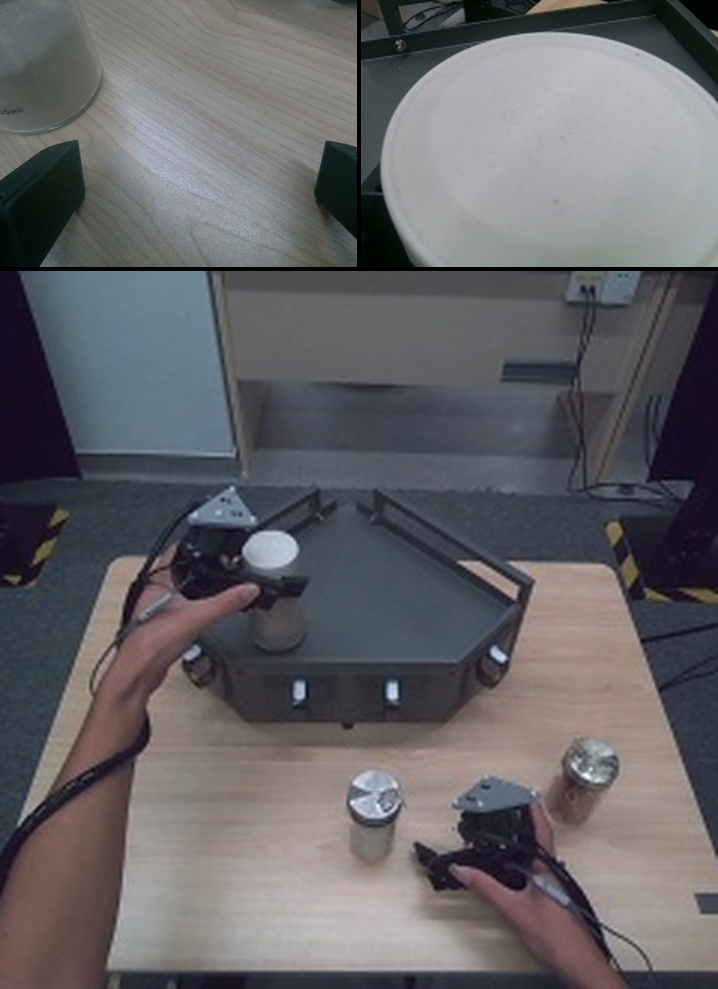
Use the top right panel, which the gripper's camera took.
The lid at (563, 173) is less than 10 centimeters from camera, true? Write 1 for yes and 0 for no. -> 1
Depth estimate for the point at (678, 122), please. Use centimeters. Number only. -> 8.3
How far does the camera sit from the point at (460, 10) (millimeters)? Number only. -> 1755
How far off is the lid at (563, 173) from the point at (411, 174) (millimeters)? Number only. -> 31
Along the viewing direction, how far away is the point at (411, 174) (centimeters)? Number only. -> 6.8
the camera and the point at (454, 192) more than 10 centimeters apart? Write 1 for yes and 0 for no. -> 0
